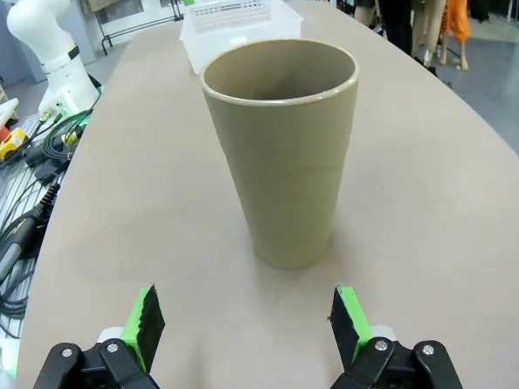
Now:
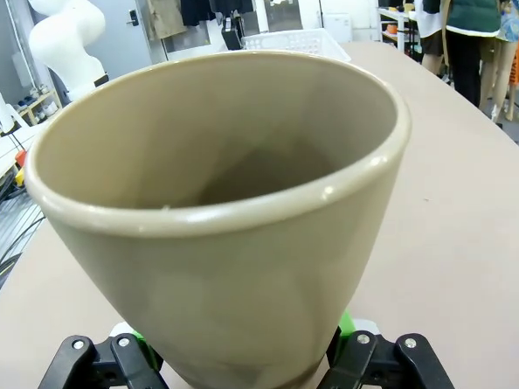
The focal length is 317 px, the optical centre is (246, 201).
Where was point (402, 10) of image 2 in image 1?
out of view
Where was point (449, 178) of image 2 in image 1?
[382, 97]
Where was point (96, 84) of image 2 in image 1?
[70, 55]
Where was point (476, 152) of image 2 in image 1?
[401, 80]
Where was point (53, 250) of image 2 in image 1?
[93, 179]
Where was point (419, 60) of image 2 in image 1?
[352, 12]
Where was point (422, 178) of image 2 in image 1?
[362, 98]
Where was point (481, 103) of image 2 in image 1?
[413, 49]
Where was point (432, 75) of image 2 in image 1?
[364, 27]
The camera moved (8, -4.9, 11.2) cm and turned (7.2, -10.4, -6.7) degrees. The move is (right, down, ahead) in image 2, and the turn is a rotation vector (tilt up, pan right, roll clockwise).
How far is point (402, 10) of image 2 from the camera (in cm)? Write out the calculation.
Match in image 1: out of view, so can't triangulate
Estimated depth ≈ 236.6 cm
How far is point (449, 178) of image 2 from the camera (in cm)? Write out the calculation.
Match in image 1: (382, 97)
Lens distortion: too large to triangulate
Estimated depth ≈ 26.7 cm
